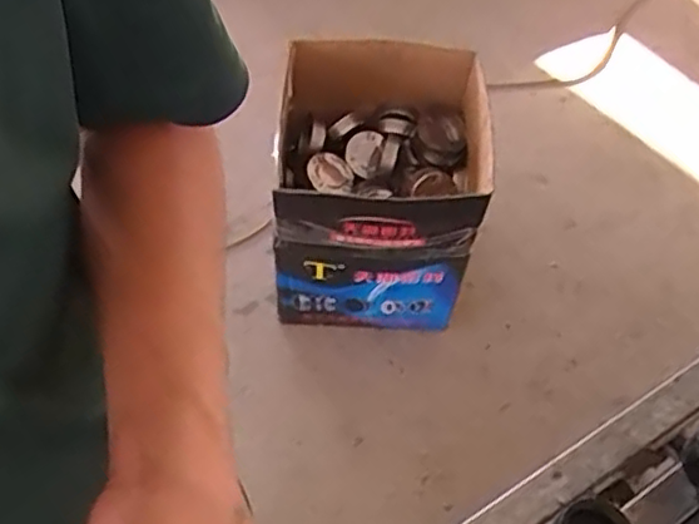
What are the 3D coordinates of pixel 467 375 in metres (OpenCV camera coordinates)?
(0.260, 0.249, 1.602)

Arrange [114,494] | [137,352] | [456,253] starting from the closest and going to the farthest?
[114,494], [137,352], [456,253]

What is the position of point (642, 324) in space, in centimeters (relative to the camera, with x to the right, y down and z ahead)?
(66.8, 14.2, 166.5)

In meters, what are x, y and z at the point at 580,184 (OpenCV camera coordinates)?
(0.598, -0.199, 1.888)

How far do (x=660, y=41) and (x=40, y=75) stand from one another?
214.9cm

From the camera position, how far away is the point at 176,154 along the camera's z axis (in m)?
0.394

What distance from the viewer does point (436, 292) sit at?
4.873 feet

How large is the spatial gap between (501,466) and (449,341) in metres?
0.311

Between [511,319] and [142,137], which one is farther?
[511,319]

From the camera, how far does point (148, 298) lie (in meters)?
0.342

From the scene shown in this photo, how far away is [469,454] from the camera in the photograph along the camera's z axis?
1487 mm

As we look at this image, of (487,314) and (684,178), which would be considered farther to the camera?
(684,178)

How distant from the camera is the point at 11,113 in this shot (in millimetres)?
282

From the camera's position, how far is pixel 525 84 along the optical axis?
2210mm

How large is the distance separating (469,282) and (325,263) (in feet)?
1.504

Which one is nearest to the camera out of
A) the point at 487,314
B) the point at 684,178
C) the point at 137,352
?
the point at 137,352

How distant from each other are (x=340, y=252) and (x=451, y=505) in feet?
1.784

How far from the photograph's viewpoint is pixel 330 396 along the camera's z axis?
60.65 inches

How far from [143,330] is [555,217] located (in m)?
1.645

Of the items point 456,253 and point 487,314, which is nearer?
point 456,253

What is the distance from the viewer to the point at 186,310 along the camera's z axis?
13.14 inches

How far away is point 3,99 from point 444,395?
1.378 m

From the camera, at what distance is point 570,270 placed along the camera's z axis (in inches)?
69.98
